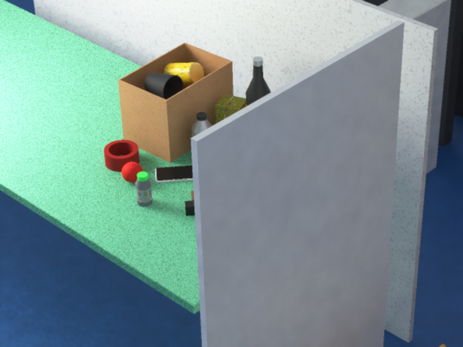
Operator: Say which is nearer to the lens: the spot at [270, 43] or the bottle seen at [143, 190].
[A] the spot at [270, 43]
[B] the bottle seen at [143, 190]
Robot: B
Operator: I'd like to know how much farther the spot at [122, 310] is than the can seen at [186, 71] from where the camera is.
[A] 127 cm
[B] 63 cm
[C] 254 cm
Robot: B
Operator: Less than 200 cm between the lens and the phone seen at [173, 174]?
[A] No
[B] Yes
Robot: A
